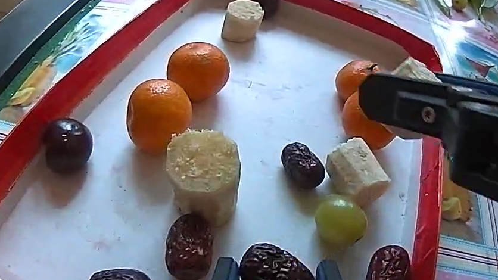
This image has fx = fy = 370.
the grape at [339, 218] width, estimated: 2 cm
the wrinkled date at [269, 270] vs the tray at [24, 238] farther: the tray
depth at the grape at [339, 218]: 16 cm
